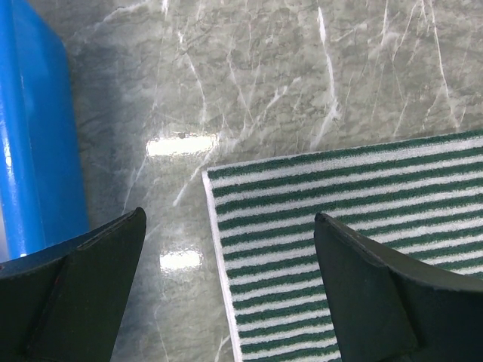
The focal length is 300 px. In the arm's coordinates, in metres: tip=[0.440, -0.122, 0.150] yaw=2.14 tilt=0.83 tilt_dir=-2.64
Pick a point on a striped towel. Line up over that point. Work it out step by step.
Striped towel: at (410, 194)
Spot straight below the gripper: (225, 194)
Error right in the image ≈ 0.183 m
Error up in the image ≈ 0.000 m
Image right, in the arm's axes = (cos(yaw), sin(yaw)) = (cos(2.14), sin(2.14)) = (-0.539, 0.842)
Image up, in the arm's axes = (-sin(yaw), cos(yaw)) = (-0.842, -0.539)
Move = error right × image right + error up × image up = 0.183 × (-0.539, 0.842) + 0.000 × (-0.842, -0.539) = (-0.099, 0.154) m
Target = tip + move = (0.440, -0.122) + (-0.099, 0.154) = (0.341, 0.032) m
Length of the move = √((-0.099)² + 0.154²) = 0.183 m
Lined up already (within 0.02 m)? 0.183 ≥ 0.02, so no
